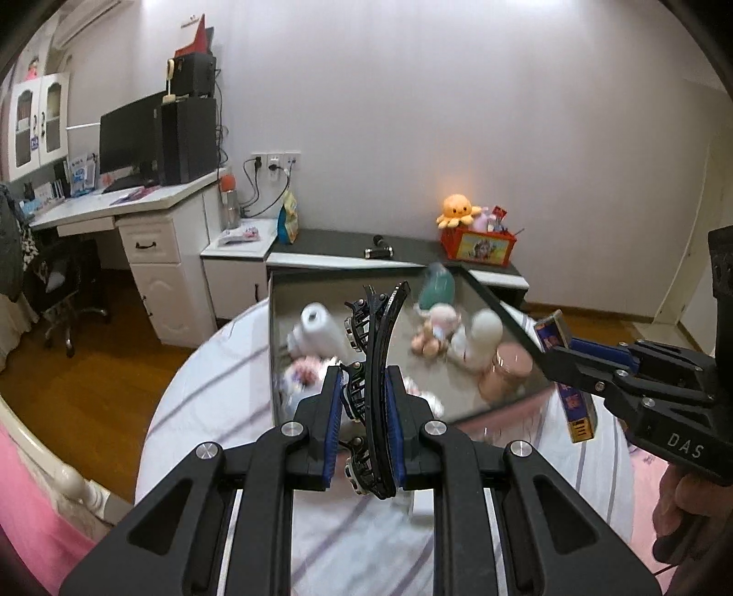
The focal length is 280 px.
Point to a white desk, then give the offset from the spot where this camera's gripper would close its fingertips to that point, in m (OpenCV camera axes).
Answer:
(138, 206), offset (-0.804, -0.382, 0.620)

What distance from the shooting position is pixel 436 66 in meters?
0.91

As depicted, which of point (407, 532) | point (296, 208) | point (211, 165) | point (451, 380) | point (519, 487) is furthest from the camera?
point (296, 208)

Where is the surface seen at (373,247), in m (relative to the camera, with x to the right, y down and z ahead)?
(0.059, -0.226, 1.169)

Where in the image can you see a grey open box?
(275, 293)

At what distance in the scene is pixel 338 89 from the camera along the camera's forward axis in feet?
3.27

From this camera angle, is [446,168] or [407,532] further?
[446,168]

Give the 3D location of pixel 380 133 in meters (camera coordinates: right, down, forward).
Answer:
(0.097, -0.767, 1.121)

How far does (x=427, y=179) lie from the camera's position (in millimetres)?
1243

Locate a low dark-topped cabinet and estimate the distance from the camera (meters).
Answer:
(339, 242), 1.289 meters

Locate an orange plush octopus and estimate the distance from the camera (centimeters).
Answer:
(457,208), 116.0 centimeters

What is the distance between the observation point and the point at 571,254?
143.4cm

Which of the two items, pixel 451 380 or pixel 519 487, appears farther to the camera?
pixel 451 380

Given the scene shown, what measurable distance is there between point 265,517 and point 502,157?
1.53 metres

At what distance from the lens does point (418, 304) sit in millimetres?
372

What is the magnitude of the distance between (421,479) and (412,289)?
1.141 ft

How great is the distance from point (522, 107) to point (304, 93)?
3.445 ft

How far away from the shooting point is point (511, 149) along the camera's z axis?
1118mm

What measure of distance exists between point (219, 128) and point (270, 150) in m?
0.31

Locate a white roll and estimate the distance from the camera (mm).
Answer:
(320, 328), 272 mm

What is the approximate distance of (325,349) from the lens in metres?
0.28

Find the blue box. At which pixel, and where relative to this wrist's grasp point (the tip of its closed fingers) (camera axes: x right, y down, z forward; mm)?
[556,333], offset (118, -16, 8)

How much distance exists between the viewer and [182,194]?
838mm
